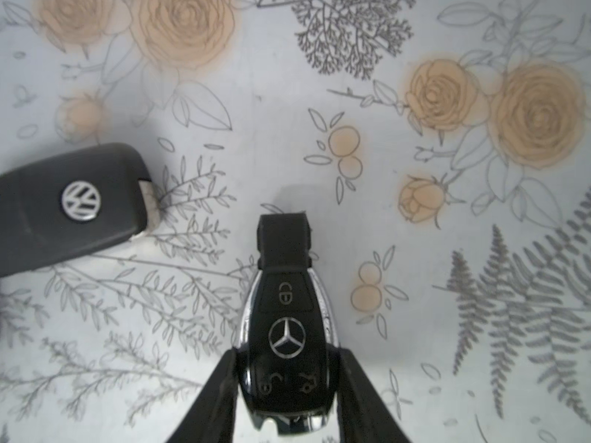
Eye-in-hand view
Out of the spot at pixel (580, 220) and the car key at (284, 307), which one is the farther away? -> the spot at pixel (580, 220)
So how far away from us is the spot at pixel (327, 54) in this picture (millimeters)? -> approx. 100 millimeters
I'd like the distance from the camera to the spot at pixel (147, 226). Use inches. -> approx. 3 inches
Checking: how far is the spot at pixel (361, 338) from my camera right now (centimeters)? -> approx. 11 centimeters
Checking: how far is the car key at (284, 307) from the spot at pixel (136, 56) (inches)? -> approx. 4 inches
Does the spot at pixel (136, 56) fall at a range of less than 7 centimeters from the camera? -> nope
